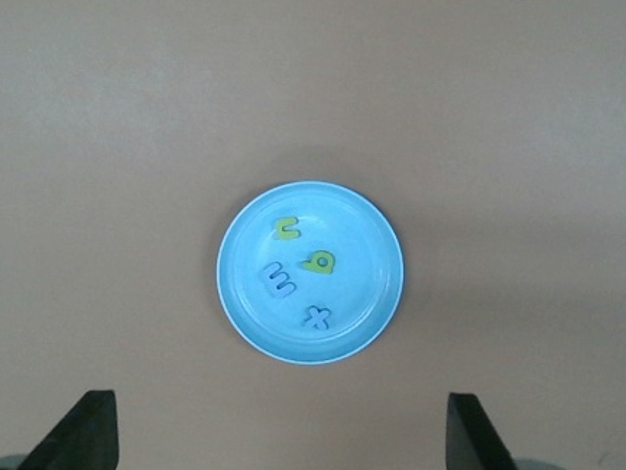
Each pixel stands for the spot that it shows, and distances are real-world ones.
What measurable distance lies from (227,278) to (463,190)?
0.277 metres

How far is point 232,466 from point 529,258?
0.417 m

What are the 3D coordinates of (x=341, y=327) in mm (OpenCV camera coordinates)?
(32, 103, 631)

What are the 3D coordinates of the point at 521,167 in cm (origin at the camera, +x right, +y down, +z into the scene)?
(23.1, -7.6, 61.7)

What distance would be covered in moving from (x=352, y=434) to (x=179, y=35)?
0.485m

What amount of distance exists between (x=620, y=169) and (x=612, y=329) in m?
0.184

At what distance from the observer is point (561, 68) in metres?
0.602

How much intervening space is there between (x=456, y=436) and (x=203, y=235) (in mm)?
502

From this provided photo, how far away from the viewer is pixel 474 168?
0.616 metres

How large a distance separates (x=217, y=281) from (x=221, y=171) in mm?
122

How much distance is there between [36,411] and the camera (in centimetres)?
64.3

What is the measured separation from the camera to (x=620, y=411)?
0.662m

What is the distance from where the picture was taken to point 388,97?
0.603m

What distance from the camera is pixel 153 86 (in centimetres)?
59.5

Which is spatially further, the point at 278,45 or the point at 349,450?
the point at 349,450

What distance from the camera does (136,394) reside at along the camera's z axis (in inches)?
25.32

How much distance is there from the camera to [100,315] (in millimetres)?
629

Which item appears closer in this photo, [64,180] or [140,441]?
[64,180]

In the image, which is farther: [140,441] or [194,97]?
[140,441]

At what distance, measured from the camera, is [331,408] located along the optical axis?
651 millimetres

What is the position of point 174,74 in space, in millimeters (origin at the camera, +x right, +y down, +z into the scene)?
(-149, -172, 594)
